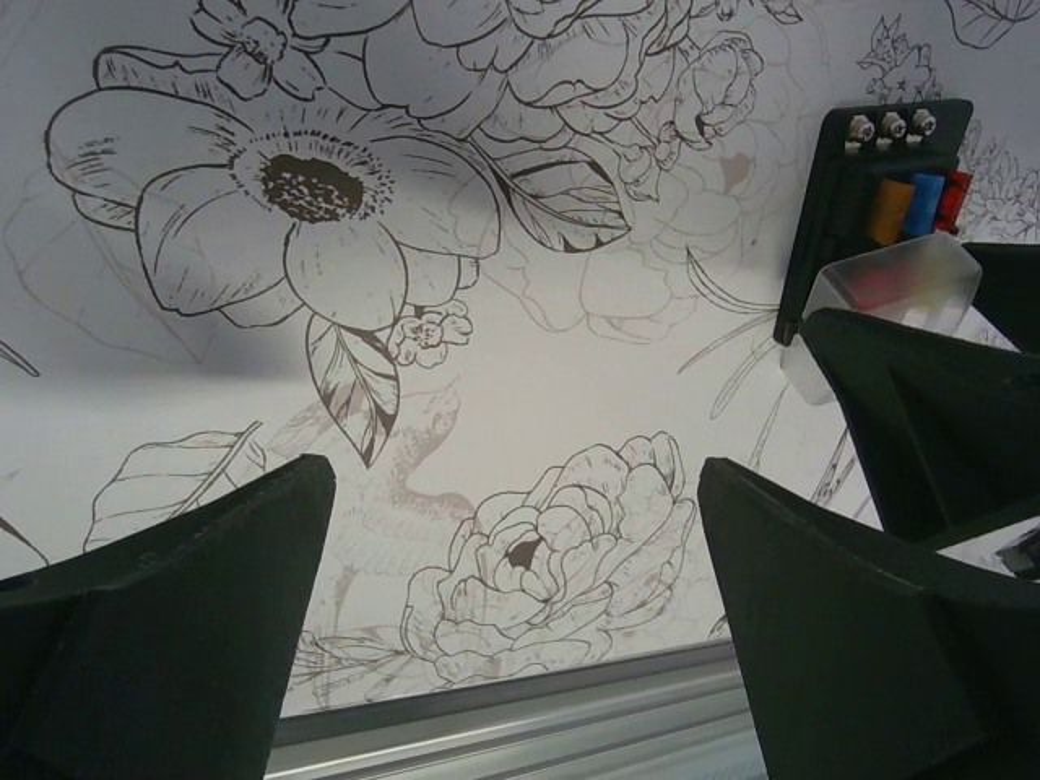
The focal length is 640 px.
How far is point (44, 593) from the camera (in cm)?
6.8
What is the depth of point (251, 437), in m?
0.17
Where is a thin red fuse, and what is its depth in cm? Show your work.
Pixel: (954, 190)
Endpoints: (945, 231), (960, 173)
Size in the image = √((960 − 945)² + (231 − 173)²) = 60 px
Real size ≈ 1.9 cm
Distance = focal length × real size ÷ size in the image = 640 × 1.9 ÷ 60 = 20.3 cm
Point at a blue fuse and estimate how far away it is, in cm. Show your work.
Pixel: (918, 223)
Endpoints: (917, 235), (929, 176)
Size in the image = √((929 − 917)² + (235 − 176)²) = 60 px
Real size ≈ 1.8 cm
Distance = focal length × real size ÷ size in the image = 640 × 1.8 ÷ 60 = 19.2 cm
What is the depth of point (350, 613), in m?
0.22
